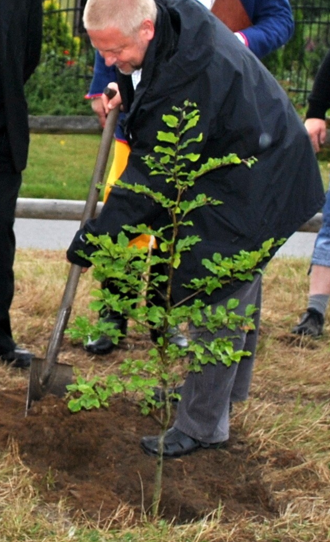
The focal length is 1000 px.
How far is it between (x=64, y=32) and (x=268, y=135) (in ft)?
35.3

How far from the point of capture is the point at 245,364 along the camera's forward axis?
3.81 meters

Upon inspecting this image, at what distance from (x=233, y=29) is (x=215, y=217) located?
1.42 metres

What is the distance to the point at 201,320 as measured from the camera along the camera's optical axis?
313 centimetres

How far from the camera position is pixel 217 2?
422 cm

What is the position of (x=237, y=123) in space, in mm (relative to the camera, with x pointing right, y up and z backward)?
(226, 459, -3123)

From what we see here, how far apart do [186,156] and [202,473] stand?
120cm

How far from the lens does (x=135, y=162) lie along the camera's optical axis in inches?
123

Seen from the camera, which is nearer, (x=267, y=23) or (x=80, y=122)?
(x=267, y=23)

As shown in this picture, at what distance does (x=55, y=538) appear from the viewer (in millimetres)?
2866

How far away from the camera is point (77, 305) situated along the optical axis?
528 centimetres

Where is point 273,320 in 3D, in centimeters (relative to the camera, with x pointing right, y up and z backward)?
(58, -27, -534)

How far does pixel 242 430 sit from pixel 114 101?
1.35 meters

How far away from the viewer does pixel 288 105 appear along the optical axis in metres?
3.37

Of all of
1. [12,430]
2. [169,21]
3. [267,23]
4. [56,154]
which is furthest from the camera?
[56,154]

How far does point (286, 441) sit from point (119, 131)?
153 centimetres

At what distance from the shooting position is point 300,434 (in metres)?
3.82

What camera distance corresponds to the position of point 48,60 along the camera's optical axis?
13.0 m

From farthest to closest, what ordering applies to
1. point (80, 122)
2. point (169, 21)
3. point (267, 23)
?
1. point (80, 122)
2. point (267, 23)
3. point (169, 21)

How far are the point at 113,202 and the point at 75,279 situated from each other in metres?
0.66

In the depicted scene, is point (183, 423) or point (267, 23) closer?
point (183, 423)

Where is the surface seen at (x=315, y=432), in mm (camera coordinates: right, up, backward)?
(578, -621, -3849)

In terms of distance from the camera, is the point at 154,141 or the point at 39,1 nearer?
the point at 154,141
